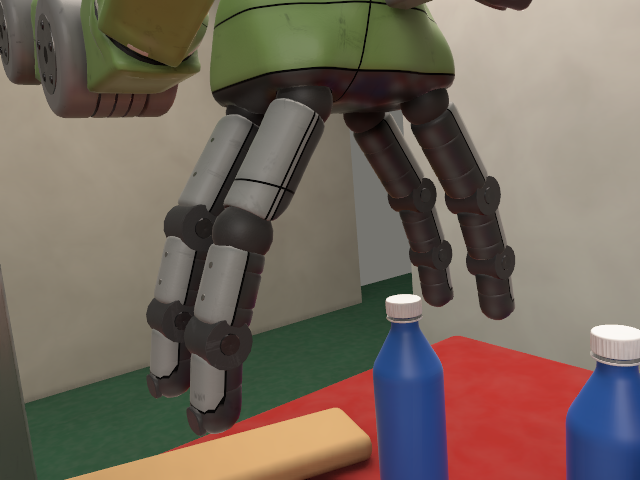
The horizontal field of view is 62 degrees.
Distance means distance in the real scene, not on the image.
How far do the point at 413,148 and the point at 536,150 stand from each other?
570 mm

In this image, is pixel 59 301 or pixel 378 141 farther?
pixel 59 301

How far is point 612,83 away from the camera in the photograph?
5.231 feet

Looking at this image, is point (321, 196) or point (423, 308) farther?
point (321, 196)

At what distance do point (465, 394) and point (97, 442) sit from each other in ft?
6.46

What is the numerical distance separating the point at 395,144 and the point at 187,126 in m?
2.91

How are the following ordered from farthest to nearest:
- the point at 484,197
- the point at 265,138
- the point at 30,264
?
the point at 30,264, the point at 484,197, the point at 265,138

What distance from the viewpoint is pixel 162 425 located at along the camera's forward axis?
88.27 inches

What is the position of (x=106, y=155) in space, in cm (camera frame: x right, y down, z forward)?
(-110.2, -43.6, 273.0)

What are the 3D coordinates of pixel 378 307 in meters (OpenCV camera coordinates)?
(0.410, 0.473, 3.711)

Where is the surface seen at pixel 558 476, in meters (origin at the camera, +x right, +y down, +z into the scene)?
(0.205, 0.203, 0.454)

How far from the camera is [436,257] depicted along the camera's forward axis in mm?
270

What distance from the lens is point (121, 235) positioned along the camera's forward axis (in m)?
2.80

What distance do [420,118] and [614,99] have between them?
65.70 inches

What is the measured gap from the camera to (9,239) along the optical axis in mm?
2496

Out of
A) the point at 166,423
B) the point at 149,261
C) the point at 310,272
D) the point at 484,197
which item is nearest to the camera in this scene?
the point at 484,197

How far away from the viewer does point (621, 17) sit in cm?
154.7

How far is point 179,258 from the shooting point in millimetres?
188

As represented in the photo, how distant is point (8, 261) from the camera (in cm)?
250.0

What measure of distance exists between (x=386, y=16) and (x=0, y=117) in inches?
108.49

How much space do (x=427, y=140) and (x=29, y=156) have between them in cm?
273.6

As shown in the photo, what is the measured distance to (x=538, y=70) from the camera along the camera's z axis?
177.2 centimetres
